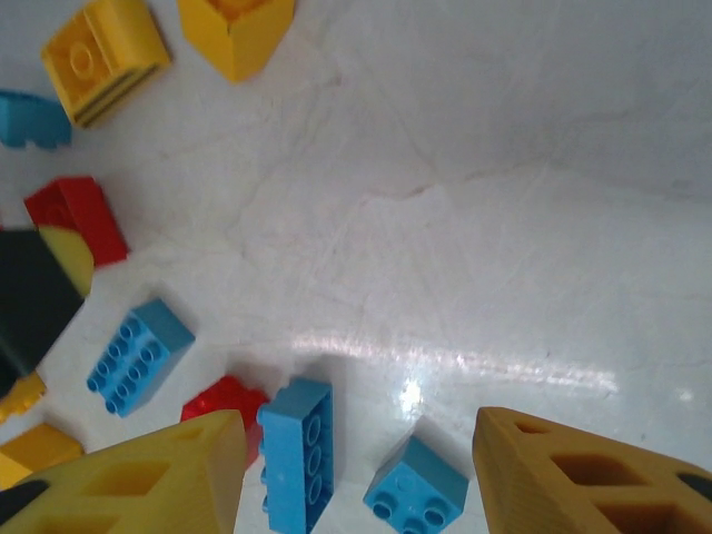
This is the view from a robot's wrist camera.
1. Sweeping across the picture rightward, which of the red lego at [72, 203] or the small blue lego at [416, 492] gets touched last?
the small blue lego
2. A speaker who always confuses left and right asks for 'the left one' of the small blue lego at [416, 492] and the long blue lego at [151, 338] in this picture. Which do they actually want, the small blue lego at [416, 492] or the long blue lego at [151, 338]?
the small blue lego
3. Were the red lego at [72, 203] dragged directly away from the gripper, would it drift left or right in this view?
left
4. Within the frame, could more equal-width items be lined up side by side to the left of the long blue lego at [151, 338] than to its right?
no
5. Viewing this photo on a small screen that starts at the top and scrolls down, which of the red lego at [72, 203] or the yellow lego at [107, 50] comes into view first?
the yellow lego
